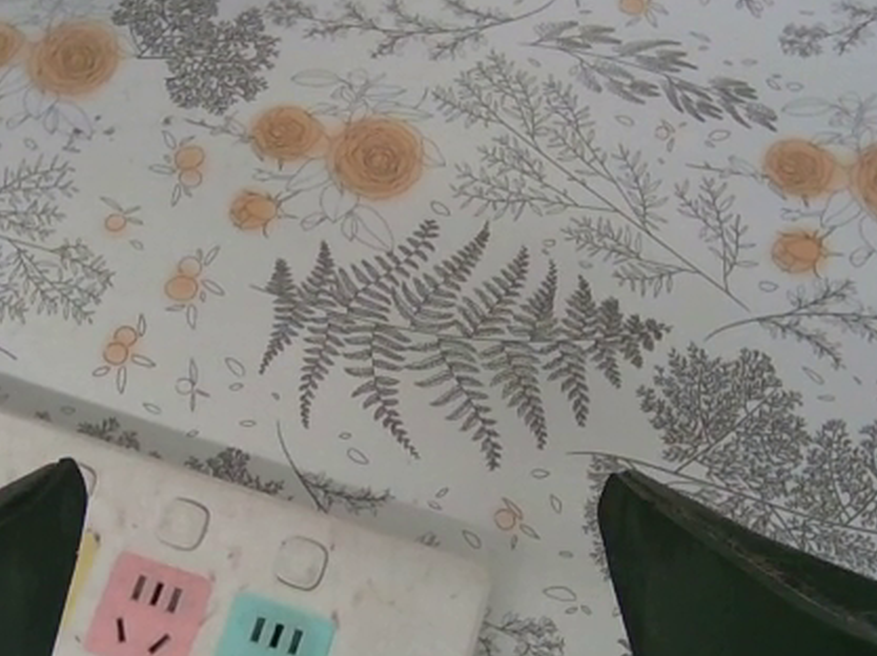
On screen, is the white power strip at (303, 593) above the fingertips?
No.

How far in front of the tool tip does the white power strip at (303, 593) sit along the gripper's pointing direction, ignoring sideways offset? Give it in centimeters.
3.8 cm from the fingertips.

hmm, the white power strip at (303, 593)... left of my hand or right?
It's left for the white power strip at (303, 593).

